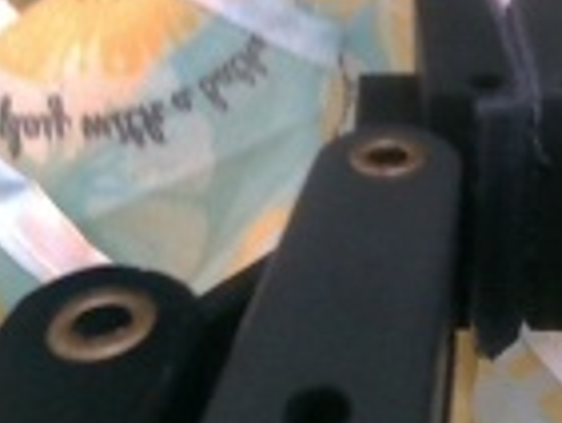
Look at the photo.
1. depth of the point at (560, 173)
Reply in plain English.
Somewhere near 3.4 inches.
2. The point at (556, 69) to the point at (328, 177), how far? Reply in plain English.
I'd say 1.1 inches.
3. The point at (560, 173) to the point at (424, 193), how far? Reply in plain English.
About 0.8 inches apart.
4. depth from camera for the point at (556, 69)
Reply in plain English.
3.5 inches from the camera.
5. Estimate the distance between the camera and the point at (424, 193). Reply in plain English.
About 3.0 inches from the camera.
6. how far away is the point at (504, 129) from the camera in this shot
Reply in plain English.
Its depth is about 3.3 inches.
7. distance the point at (229, 341) and the point at (292, 257)
Reply in plain English.
About 0.4 inches.
